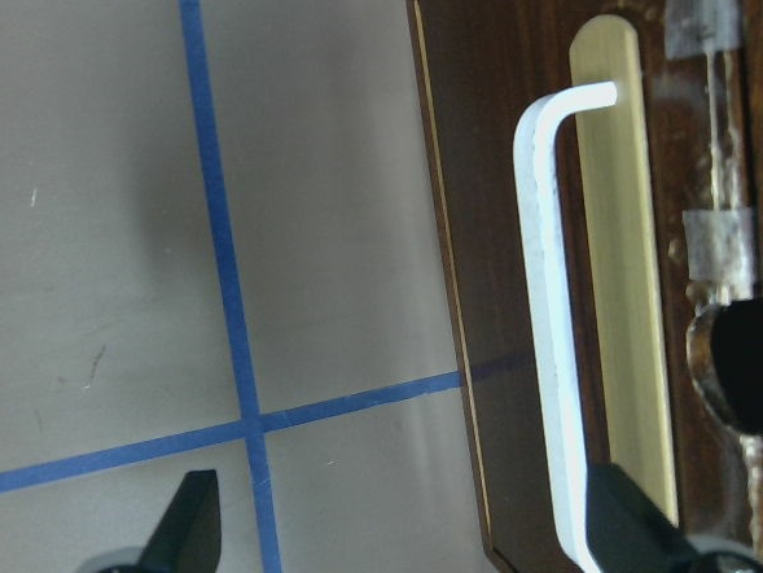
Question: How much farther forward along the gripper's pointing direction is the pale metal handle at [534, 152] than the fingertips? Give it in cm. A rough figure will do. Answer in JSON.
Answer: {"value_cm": 3}

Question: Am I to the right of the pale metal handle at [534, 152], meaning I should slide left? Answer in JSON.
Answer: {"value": false}

